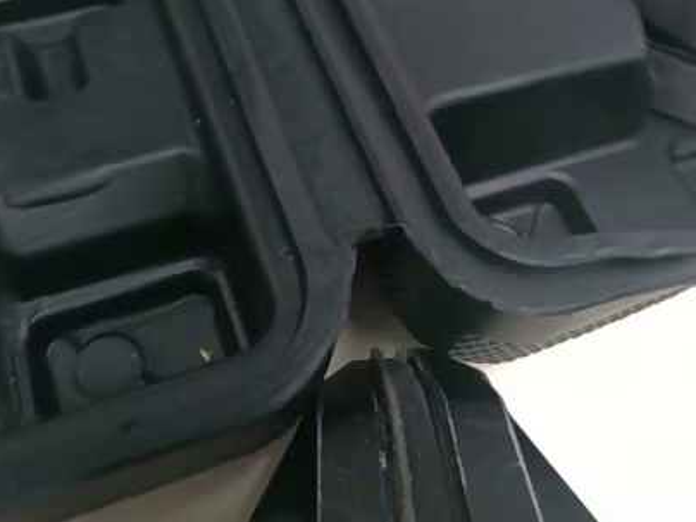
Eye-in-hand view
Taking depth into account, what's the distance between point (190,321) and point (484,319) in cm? 4.0
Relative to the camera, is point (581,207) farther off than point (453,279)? Yes.
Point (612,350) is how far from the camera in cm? 11.1
